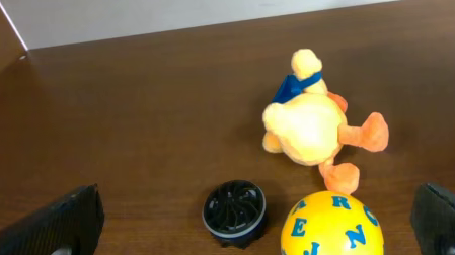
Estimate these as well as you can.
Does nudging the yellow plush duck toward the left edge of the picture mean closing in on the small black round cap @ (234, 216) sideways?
Yes.

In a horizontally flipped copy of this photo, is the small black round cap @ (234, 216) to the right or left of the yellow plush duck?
Right.

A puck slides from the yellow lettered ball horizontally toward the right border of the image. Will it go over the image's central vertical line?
No.

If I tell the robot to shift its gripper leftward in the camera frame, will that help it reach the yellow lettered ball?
No.

